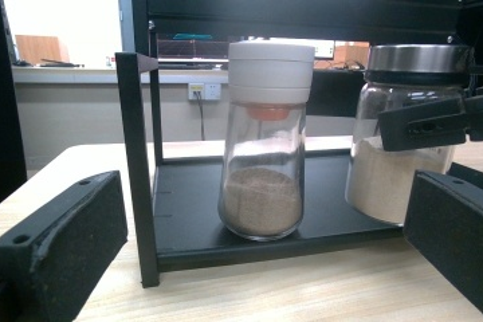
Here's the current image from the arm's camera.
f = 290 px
(1) Suppose the picture is spun 180°: on which side of the held jar seen at (392, 183) does the white-capped jar seen at (264, 134) land, left or right?
Solution: right
(2) If you packed items into a bag while scanning the picture left to right, would the white-capped jar seen at (264, 134) go in after the held jar seen at (392, 183)?
Solution: no
(3) Using the usual image convention with the origin at the top-left corner, which has a greater row index: the held jar seen at (392, 183) or the white-capped jar seen at (264, 134)?
Solution: the held jar
